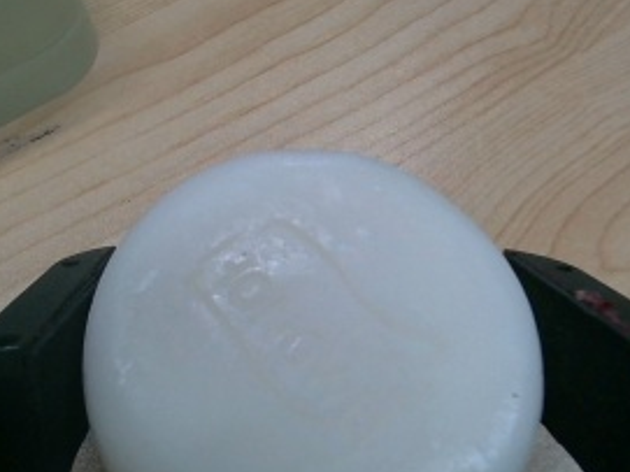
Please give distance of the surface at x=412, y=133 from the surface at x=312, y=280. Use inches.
2.9 in

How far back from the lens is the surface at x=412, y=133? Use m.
0.132 m

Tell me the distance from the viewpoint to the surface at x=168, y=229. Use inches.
2.8 in

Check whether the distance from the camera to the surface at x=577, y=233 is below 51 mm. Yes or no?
no

